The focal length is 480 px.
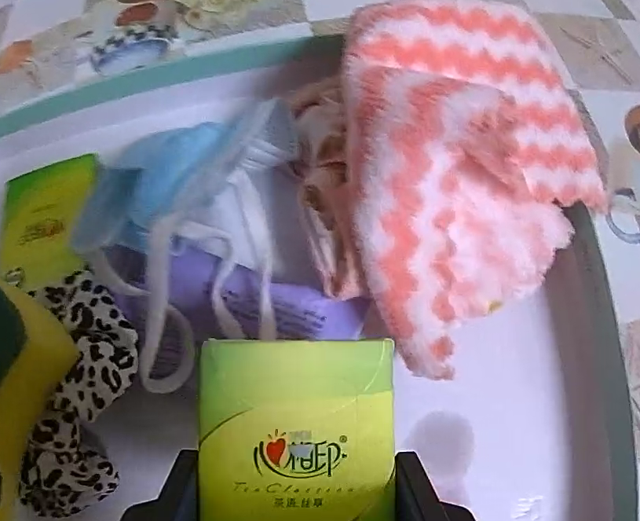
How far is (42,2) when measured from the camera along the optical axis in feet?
0.887

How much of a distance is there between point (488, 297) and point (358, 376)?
7.1cm

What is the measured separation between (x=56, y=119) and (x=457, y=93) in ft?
0.624

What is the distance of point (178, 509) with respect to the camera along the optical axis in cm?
8.3

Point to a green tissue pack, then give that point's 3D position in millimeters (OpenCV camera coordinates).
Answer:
(298, 466), at (-5, 45, 99)

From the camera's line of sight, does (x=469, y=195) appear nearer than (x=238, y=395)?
No

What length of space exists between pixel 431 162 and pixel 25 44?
11.16 inches

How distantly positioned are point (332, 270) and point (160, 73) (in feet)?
0.408

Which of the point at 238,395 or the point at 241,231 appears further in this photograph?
the point at 241,231

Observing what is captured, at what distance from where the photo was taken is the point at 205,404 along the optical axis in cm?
10.5

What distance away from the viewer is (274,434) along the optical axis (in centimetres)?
10.2

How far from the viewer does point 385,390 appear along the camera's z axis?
107 mm

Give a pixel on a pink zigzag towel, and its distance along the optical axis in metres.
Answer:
(464, 135), 0.119 metres

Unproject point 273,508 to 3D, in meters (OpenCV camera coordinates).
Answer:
(-0.010, 0.054, 0.096)

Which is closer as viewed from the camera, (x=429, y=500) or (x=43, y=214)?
(x=429, y=500)

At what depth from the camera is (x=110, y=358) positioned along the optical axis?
0.478 feet

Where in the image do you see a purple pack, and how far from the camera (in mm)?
(284, 312), 166 mm

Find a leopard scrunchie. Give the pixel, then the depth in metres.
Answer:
[84,410], 0.141 metres

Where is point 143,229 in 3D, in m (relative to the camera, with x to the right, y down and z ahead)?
(-0.060, -0.012, 0.159)

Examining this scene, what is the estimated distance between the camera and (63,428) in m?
0.137

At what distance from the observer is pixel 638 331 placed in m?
0.180
